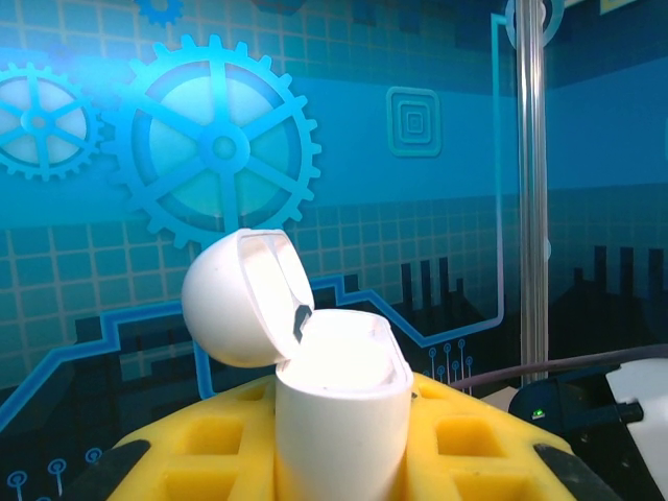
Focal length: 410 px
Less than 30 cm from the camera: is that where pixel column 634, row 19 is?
no
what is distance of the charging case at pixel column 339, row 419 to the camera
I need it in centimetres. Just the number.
6
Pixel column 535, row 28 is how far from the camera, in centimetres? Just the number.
77
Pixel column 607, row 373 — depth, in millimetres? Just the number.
216
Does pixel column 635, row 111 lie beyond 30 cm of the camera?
yes
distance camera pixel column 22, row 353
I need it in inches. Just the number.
18
